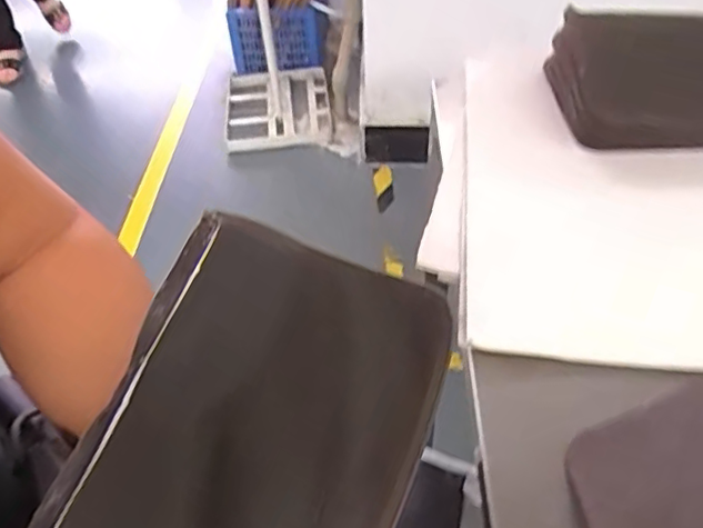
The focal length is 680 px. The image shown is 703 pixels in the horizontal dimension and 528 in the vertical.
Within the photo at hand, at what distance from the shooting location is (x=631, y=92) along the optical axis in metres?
0.52

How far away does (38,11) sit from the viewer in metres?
2.21

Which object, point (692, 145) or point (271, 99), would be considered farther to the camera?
point (271, 99)

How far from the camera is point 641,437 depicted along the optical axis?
34.3 centimetres

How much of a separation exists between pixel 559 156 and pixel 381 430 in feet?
1.04

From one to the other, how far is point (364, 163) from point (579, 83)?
1.21 m

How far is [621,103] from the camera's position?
52.0 centimetres

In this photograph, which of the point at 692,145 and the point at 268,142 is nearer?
the point at 692,145

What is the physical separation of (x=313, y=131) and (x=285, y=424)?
1.55 metres

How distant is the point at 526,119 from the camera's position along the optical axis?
569 mm

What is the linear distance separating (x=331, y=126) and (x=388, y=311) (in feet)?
5.07

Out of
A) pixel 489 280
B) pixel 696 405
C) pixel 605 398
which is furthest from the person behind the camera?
pixel 489 280

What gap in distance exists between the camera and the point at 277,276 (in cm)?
35.3

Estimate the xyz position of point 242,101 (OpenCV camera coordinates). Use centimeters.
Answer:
(-30.8, -45.8, 191.4)

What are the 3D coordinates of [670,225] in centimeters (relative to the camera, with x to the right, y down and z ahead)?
(23.6, -2.9, 50.5)

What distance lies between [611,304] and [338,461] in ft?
1.12

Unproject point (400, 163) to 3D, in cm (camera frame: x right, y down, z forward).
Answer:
(11.9, -24.4, 165.9)

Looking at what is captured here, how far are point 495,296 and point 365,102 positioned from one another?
114.4 centimetres

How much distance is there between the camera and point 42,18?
2226 mm

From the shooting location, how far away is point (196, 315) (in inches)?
14.02

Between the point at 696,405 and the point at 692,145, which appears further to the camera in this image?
the point at 692,145

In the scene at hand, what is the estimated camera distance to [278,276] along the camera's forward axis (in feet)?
1.16

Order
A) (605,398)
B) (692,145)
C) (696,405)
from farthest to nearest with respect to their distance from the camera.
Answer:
1. (692,145)
2. (605,398)
3. (696,405)
